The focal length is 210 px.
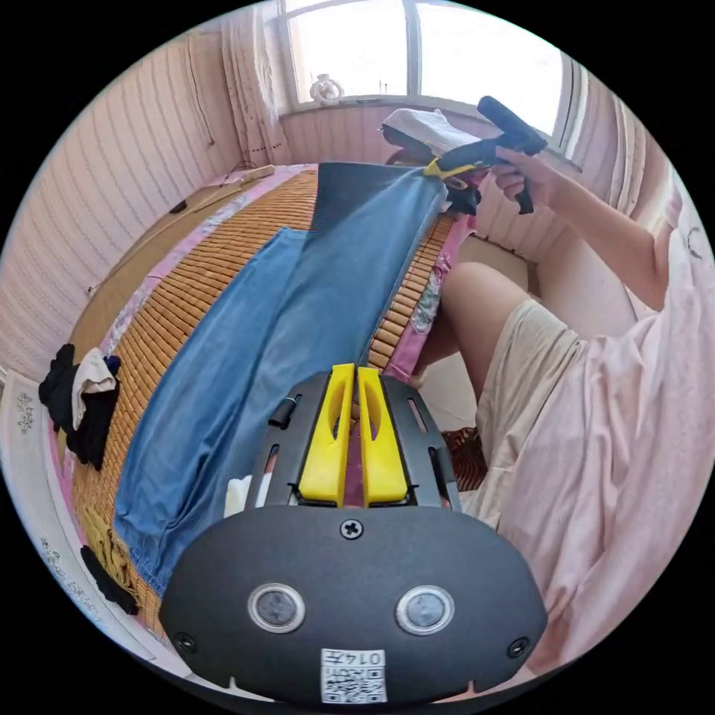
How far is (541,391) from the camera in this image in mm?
193

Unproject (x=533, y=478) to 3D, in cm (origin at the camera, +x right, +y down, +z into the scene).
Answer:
(16.7, 11.1, 14.4)

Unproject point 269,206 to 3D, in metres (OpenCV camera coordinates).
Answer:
(-0.363, -0.619, 0.643)

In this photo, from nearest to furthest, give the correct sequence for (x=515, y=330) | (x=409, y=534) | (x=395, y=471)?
(x=409, y=534)
(x=395, y=471)
(x=515, y=330)

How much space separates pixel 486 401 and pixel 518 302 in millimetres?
170

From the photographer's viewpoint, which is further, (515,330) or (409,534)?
(515,330)

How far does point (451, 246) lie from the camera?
0.50m

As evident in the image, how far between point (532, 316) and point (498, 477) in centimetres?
22.8

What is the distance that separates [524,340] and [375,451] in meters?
0.28

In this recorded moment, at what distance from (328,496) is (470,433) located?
1.310 ft

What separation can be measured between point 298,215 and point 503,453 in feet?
2.67

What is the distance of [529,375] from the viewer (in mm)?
218

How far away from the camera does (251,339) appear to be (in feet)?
1.26

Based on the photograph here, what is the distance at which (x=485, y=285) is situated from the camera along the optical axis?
332 mm

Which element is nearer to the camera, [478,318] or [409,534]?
[409,534]

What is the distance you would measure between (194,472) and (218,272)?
526mm

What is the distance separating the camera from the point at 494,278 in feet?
1.08

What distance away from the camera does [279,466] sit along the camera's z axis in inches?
2.57

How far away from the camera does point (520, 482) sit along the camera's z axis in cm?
15.9

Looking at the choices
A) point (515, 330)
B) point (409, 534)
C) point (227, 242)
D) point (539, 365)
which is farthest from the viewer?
point (227, 242)

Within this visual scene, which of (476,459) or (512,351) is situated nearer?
(512,351)

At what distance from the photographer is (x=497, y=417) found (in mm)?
253

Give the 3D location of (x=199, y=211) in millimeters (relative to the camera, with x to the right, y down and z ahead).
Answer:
(-875, -828, 744)
